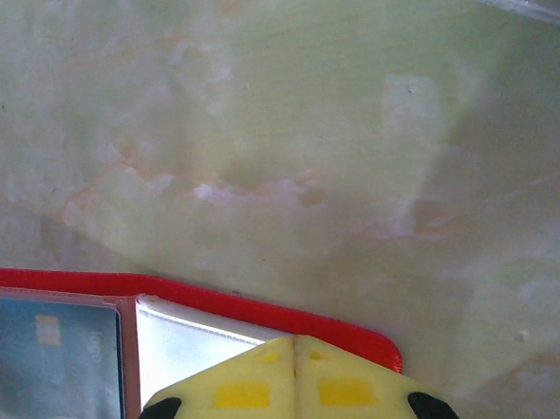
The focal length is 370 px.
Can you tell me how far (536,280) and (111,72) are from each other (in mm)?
134

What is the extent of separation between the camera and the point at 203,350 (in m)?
0.109

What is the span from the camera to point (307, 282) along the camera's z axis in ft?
0.329

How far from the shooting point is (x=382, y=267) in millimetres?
90

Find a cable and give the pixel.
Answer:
[513,6]

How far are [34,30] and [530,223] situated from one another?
17.1 cm

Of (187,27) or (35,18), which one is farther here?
(35,18)

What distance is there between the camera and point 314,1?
0.089 metres

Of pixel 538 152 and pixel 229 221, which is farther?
pixel 229 221

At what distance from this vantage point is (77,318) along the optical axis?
12.4 centimetres

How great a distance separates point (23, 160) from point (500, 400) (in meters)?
0.182

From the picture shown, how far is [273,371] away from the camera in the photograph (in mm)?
73

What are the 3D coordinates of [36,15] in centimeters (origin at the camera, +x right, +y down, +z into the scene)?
(-8.9, -7.1, 13.6)

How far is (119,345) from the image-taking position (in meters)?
0.123

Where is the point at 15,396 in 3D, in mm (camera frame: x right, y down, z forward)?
(-99, 70, 138)

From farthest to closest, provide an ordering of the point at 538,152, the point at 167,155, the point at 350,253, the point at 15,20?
the point at 15,20
the point at 167,155
the point at 350,253
the point at 538,152

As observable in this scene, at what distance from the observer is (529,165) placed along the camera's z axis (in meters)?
0.074
